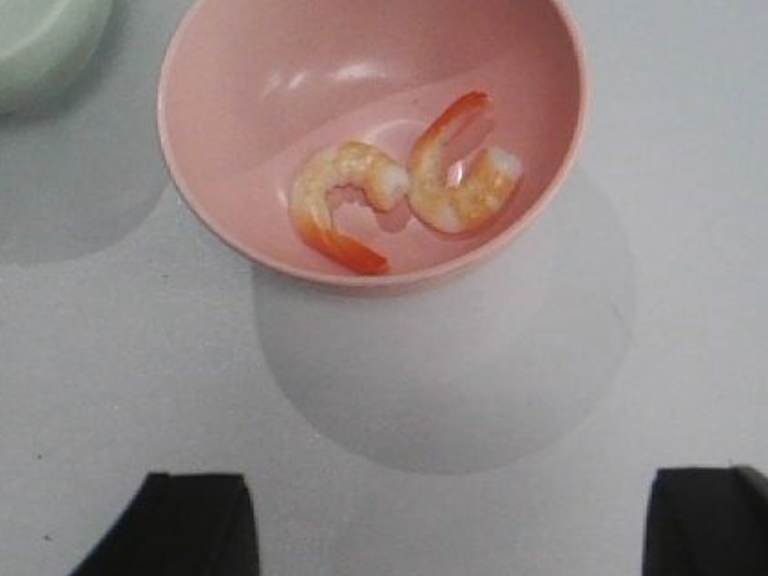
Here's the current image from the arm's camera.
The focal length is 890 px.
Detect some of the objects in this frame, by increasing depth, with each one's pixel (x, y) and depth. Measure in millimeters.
1. cooked shrimp: [468, 205], 308 mm
2. cooked shrimp: [384, 183], 314 mm

